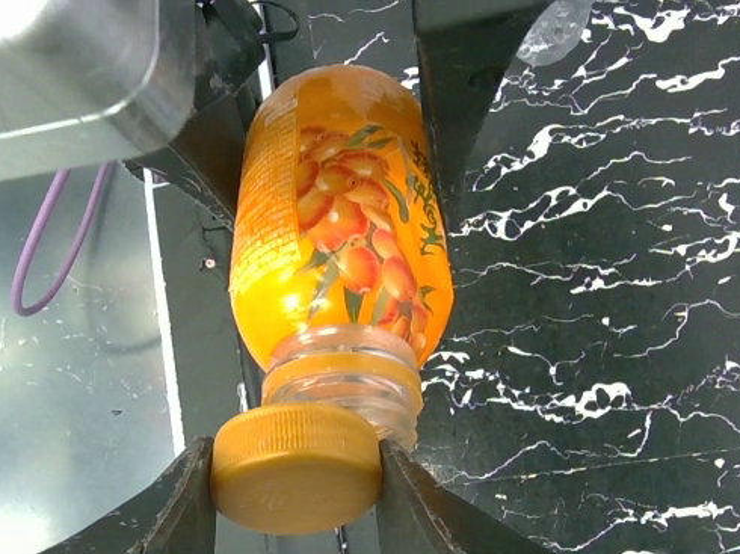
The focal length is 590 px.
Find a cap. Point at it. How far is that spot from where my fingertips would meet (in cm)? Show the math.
Where the fingertips would meet: at (299, 444), depth ≈ 14.9 cm
Cap: at (295, 465), depth ≈ 12.0 cm
Forward = object depth - fingertip depth = 12.0 - 14.9 = -2.9 cm
Right of the fingertips ≈ -0.1 cm
Down from the fingertips ≈ 0.1 cm
Distance = √(forward² + right² + down²) = √((-2.9)² + (-0.1)² + 0.1²) = 2.9 cm
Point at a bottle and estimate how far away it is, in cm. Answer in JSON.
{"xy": [342, 296], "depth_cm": 14.3}
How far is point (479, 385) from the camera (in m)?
0.483
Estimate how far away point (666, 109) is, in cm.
48.2
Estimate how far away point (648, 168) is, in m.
0.480
